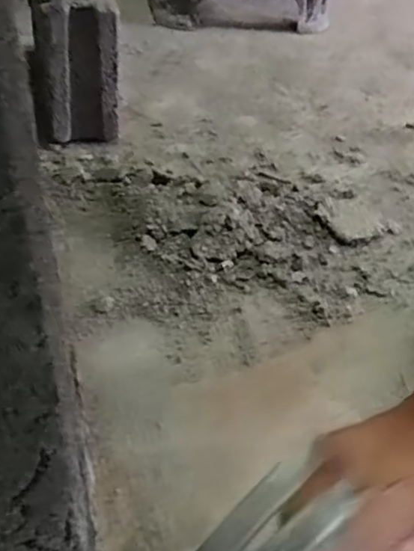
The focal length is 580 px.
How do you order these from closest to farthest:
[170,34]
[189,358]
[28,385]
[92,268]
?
1. [28,385]
2. [189,358]
3. [92,268]
4. [170,34]

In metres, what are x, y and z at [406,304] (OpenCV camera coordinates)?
(0.225, 0.033, 0.636)

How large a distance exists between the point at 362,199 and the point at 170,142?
320 mm

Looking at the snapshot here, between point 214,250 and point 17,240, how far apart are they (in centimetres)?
51.8

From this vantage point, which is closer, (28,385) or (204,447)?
(28,385)

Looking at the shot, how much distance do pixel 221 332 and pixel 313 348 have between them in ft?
0.31

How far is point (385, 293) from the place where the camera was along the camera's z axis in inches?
25.48

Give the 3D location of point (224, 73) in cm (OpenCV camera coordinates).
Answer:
(3.5, -41.2, 115.5)

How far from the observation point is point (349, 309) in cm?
62.6

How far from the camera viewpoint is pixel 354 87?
115.2 centimetres

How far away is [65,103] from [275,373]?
20.36 inches

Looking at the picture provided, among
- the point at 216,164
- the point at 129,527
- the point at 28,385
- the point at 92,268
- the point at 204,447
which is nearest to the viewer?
the point at 28,385

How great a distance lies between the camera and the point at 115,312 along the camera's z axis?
60.5 centimetres

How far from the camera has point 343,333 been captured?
0.60 meters

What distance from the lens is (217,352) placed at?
0.58m

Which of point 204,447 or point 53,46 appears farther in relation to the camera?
point 53,46

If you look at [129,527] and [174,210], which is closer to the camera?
[129,527]

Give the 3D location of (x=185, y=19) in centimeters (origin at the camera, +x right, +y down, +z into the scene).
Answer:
(-5.1, -59.9, 132.7)

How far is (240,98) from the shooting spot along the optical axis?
1.07 metres

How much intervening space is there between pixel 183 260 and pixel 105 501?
289 millimetres

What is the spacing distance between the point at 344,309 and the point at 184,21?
0.97m

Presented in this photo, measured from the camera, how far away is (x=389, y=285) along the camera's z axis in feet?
2.16

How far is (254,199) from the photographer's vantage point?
75.9 centimetres
